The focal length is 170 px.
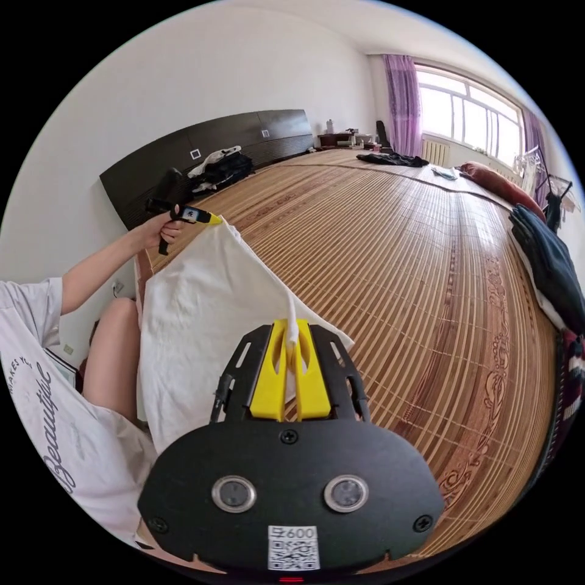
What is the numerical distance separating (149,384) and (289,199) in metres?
0.774

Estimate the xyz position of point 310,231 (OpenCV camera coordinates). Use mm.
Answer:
(52, -201, 477)

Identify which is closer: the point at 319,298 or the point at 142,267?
the point at 319,298

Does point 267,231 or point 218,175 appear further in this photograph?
point 218,175

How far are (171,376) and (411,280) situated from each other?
0.505 meters

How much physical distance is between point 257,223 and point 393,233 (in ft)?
1.453

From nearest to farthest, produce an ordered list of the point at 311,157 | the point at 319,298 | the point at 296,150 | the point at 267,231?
the point at 319,298, the point at 267,231, the point at 311,157, the point at 296,150

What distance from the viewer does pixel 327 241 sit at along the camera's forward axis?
433mm

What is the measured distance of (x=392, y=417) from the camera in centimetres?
17.8

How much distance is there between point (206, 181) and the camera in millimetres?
992

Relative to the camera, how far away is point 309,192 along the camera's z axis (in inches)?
26.84

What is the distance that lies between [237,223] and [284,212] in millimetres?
188

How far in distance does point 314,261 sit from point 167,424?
1.450 ft

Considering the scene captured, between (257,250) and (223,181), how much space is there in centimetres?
102.9

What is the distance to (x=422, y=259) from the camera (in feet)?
1.099

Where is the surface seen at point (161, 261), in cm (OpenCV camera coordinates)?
(-52.2, -15.5, 55.9)

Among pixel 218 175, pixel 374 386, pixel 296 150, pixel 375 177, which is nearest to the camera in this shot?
pixel 374 386

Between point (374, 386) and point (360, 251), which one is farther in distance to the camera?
point (360, 251)

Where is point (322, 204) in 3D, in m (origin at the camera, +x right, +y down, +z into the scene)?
(0.112, -0.358, 0.582)

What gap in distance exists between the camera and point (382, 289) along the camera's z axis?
307 millimetres

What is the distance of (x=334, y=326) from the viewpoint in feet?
0.897

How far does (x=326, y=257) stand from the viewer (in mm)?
393

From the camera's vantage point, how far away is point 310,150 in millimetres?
1937
